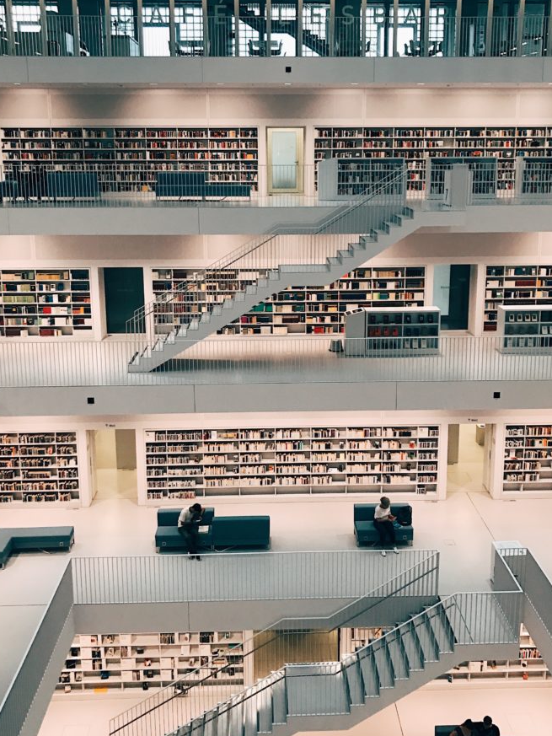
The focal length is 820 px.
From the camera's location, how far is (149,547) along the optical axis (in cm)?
1233

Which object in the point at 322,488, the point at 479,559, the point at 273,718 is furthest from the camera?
the point at 322,488

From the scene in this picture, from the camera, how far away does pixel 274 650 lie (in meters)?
11.0

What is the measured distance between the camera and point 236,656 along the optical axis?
1100 cm

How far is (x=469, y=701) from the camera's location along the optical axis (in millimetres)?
12068

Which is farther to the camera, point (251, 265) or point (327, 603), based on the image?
point (251, 265)

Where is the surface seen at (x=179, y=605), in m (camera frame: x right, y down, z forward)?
(-1.26, 3.12, 10.81)

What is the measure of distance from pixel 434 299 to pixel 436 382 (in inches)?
141

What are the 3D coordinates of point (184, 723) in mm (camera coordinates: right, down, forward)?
(-1249, 4838, 11225)

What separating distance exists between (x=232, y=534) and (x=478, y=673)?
4.31 metres

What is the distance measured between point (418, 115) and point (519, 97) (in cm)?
183

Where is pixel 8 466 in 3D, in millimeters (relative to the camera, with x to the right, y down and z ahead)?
(-4488, 1655, 13809)

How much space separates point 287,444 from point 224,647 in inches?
136

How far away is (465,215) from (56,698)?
962 centimetres

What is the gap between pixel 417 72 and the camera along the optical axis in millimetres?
13253

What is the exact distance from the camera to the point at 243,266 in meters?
14.8

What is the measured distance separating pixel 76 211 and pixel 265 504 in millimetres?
5743

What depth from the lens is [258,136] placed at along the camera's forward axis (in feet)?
48.3

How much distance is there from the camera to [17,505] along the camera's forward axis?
14.0 metres

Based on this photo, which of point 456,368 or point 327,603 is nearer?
point 327,603

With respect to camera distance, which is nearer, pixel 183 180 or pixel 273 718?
pixel 273 718

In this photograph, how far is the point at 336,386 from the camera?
12.3 m

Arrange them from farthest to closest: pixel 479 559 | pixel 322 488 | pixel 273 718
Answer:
1. pixel 322 488
2. pixel 479 559
3. pixel 273 718
